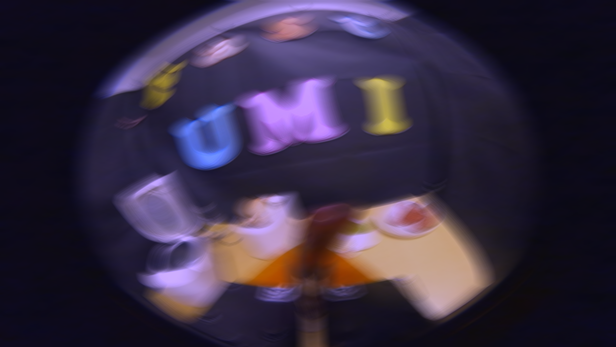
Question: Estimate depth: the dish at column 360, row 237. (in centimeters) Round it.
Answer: 45 cm

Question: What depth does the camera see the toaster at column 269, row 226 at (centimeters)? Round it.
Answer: 39 cm

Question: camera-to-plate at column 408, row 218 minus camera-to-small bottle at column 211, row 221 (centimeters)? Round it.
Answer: -10 cm

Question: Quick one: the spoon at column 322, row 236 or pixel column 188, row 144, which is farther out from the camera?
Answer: pixel column 188, row 144

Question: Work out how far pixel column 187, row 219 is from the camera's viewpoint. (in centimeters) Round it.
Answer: 38 cm

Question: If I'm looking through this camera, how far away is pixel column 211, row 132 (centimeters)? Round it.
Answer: 58 cm

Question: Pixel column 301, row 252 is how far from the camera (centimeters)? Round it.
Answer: 9 cm

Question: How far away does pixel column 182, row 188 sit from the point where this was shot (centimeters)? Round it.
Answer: 66 cm

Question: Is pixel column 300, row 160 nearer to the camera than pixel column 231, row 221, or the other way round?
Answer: pixel column 300, row 160

